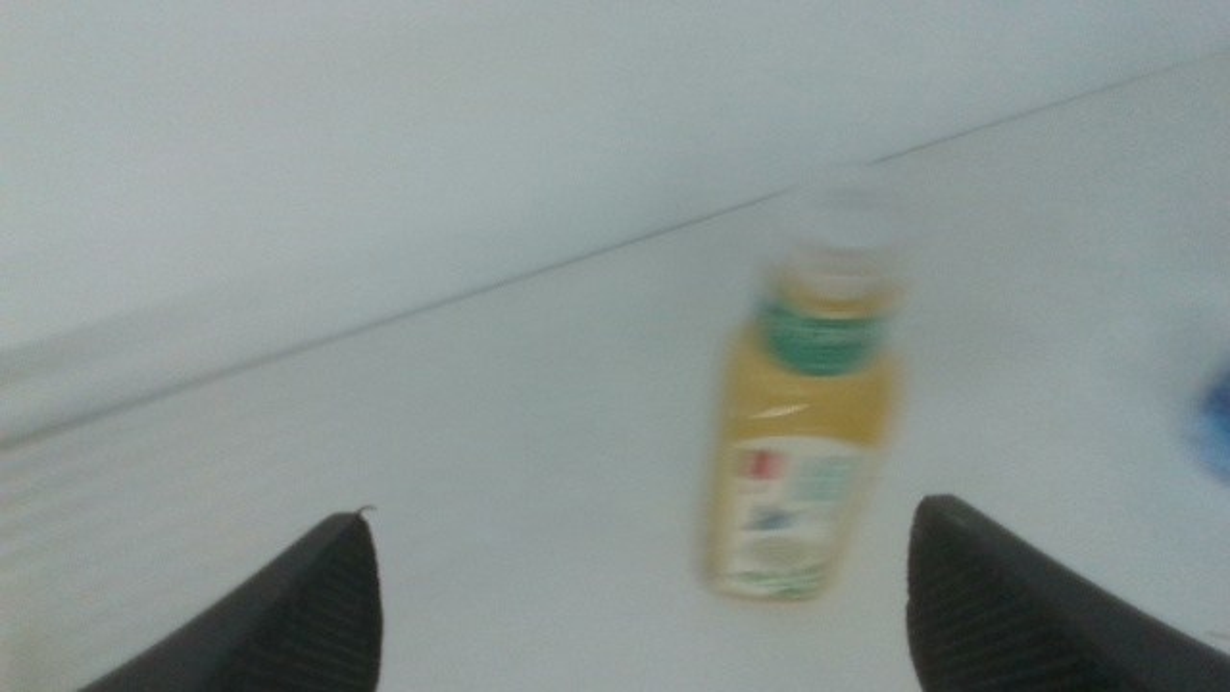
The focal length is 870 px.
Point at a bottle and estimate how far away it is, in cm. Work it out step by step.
Position in the image: (813, 375)
Opposite edges: (727, 379), (893, 403)
Apparent size = sqrt((893 - 727)^2 + (403 - 379)^2) = 168 px
True size ≈ 5.7 cm
Distance = focal length * true size / apparent size = 870 * 5.7 / 168 = 29.5 cm
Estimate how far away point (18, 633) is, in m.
0.391
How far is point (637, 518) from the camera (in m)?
0.419
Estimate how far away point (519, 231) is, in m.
0.509
